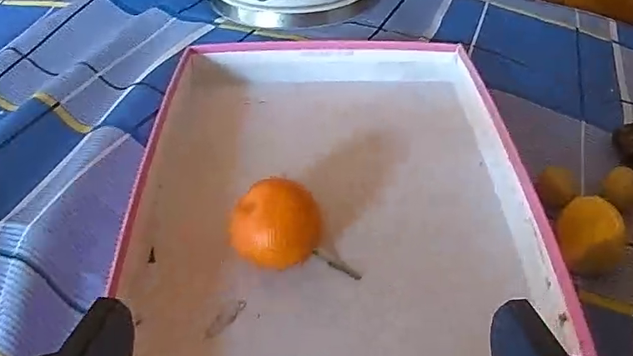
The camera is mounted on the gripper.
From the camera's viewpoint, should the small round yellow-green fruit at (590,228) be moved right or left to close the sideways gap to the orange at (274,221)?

left

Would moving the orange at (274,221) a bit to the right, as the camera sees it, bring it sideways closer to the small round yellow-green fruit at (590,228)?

yes

